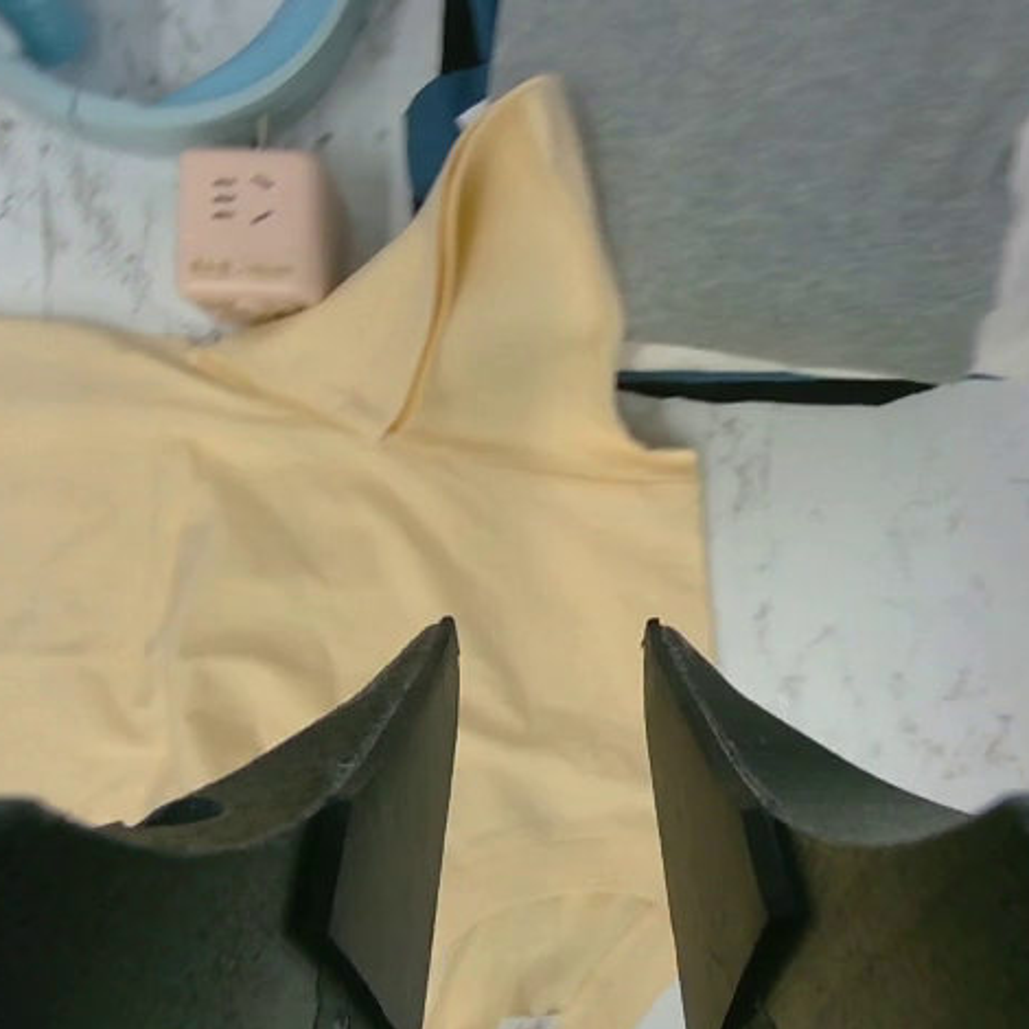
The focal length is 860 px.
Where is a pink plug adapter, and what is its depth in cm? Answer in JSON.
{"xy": [255, 257], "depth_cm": 32.5}
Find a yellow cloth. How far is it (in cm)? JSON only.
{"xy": [149, 548], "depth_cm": 37.7}
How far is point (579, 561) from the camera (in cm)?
38.7
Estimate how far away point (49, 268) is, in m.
0.38
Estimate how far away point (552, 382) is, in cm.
35.5
